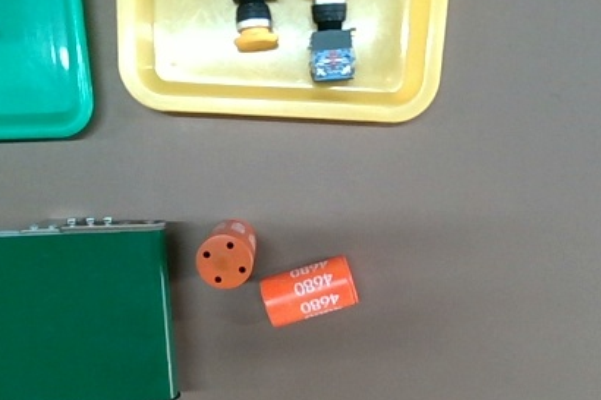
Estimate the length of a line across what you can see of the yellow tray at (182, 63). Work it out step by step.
Actual size ≈ 26.6 cm
Opposite edges: (119, 19), (444, 19)
Size in the image = 444 - 119 = 325 px
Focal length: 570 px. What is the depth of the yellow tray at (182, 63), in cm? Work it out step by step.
Depth = focal length · actual size / size in the image = 570 · 26.6 / 325 = 46.7 cm
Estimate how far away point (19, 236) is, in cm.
45.1
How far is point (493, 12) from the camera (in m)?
0.49
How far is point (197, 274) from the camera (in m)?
0.54
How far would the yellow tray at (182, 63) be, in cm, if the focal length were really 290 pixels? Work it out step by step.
Depth = focal length · actual size / size in the image = 290 · 26.6 / 325 = 23.7 cm
